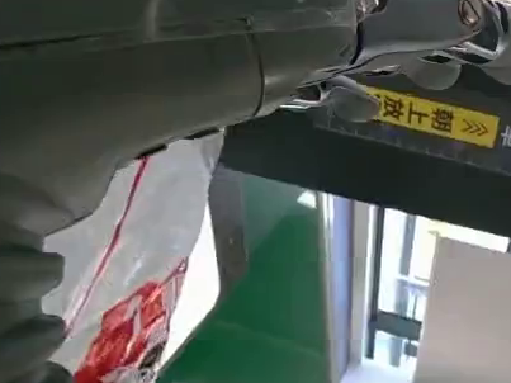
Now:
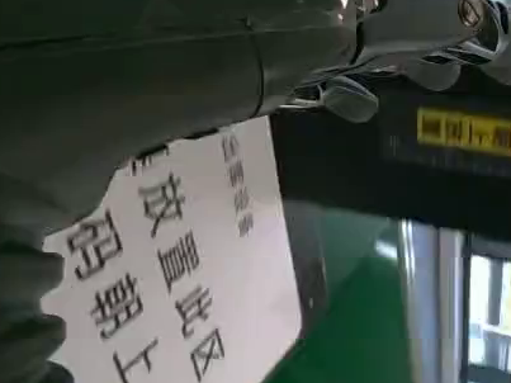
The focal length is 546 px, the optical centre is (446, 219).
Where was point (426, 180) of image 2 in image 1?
[361, 155]
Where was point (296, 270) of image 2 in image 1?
[215, 234]
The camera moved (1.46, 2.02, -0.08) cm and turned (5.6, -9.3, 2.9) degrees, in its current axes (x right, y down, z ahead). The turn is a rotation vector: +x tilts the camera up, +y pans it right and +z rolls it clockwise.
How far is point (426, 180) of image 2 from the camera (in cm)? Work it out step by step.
Match in image 1: (361, 155)
Lens distortion: small
Without the rotation = (361, 155) rotated by (-5.6, 9.3, -2.9) degrees = (449, 211)
Shift in y = 211 − 180 = 31 px
Pixels from centre = 211 − 219 = -8 px
Depth = (focal length × move down − pixels from centre × move ahead) ÷ shift = (546 × 2.02 − (-8) × (-0.08)) ÷ 31 = (1102.92 − 0.64) ÷ 31 = 1102.28 ÷ 31 = 35.6 cm
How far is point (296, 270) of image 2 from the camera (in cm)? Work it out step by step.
Match in image 1: (215, 234)
Lens distortion: small
Without the rotation = (215, 234) rotated by (-5.6, 9.3, -2.9) degrees = (314, 295)
Shift in y = 295 − 270 = 25 px
Pixels from centre = 295 − 219 = 76 px
Depth = (focal length × move down − pixels from centre × move ahead) ÷ shift = (546 × 2.02 − 76 × (-0.08)) ÷ 25 = (1102.92 − (-6.08)) ÷ 25 = 1109 ÷ 25 = 44.4 cm
